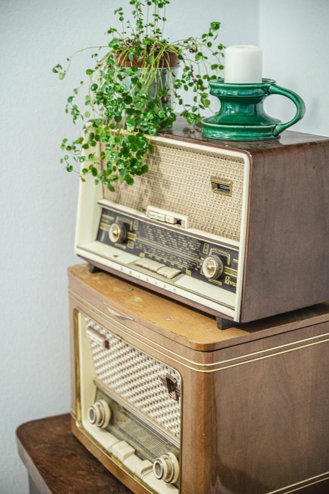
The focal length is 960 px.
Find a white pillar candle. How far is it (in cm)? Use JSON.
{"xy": [243, 64], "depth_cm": 140.7}
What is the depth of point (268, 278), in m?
1.381
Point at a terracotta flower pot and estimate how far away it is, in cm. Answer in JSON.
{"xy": [162, 63], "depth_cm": 151.8}
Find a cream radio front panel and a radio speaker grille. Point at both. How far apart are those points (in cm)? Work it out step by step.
Cream radio front panel: at (174, 224), depth ≈ 150.2 cm
Radio speaker grille: at (188, 187), depth ≈ 147.1 cm
Offset across the image ≈ 5.9 cm
Depth offset = 150.2 − 147.1 = 3.1 cm
Straight-line distance = √(offset across the image² + depth offset²) = √(5.9² + 3.1²) = 6.7 cm
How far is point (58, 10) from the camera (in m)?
1.714
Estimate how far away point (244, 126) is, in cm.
140.9
